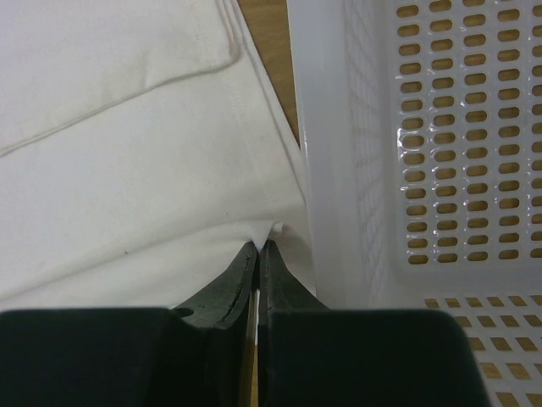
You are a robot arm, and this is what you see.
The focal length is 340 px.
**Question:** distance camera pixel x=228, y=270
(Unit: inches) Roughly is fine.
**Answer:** About 4 in

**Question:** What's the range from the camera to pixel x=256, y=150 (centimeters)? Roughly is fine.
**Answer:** About 20 cm

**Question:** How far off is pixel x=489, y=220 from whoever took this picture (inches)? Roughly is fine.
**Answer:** About 7 in

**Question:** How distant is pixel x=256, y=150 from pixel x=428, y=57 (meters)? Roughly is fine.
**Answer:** About 0.10 m

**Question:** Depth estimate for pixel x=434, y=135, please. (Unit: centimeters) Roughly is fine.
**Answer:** About 18 cm

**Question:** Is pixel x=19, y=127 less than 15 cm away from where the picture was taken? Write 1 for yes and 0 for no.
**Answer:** 0

